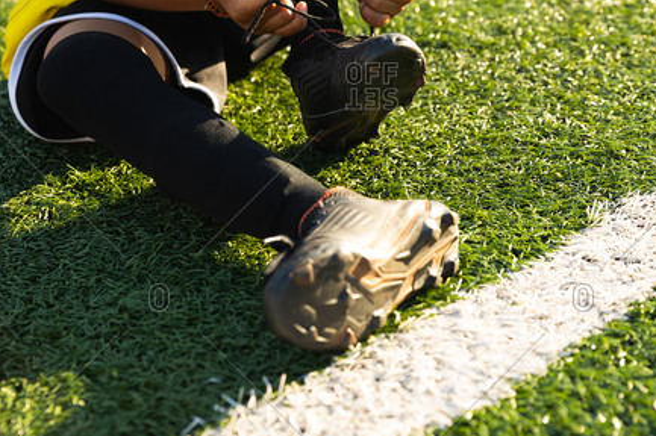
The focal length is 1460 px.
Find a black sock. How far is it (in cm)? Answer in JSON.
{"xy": [171, 138], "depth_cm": 143.8}
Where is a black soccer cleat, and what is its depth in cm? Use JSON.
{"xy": [356, 267], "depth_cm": 130.9}
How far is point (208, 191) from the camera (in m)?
1.422
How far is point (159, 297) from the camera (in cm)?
141.4
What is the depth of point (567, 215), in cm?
151.7
